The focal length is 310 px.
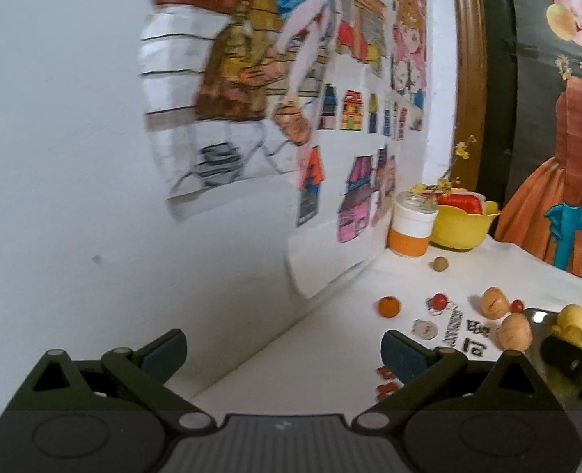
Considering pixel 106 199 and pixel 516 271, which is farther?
pixel 516 271

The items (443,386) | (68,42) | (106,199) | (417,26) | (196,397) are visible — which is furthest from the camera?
(417,26)

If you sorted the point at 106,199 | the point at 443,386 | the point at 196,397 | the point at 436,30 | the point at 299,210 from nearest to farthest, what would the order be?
the point at 443,386 → the point at 106,199 → the point at 196,397 → the point at 299,210 → the point at 436,30

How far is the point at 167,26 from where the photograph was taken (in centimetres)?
13.4

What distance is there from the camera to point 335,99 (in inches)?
11.51

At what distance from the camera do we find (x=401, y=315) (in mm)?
370

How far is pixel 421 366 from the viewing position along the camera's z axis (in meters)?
0.10

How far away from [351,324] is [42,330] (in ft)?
1.04

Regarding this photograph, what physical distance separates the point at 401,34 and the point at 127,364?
57.6 centimetres

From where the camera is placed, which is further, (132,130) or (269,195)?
(269,195)

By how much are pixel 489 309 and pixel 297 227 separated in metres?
0.29

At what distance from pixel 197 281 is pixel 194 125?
111 mm

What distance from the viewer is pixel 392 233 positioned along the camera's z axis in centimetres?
54.9

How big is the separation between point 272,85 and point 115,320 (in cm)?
20.6

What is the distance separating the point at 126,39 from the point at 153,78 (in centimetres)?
3.0

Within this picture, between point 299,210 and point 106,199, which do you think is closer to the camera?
point 106,199

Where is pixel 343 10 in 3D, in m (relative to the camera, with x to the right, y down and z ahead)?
(0.060, -0.254, 0.268)

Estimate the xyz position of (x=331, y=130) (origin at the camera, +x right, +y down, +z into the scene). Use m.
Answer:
(0.042, -0.110, 0.301)

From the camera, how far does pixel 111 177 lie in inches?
5.62

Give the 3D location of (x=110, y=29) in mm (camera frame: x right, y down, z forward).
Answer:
(-94, -112, 112)

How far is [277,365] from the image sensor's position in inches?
11.02

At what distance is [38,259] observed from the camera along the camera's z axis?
11.7cm

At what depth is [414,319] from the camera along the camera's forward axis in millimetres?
364
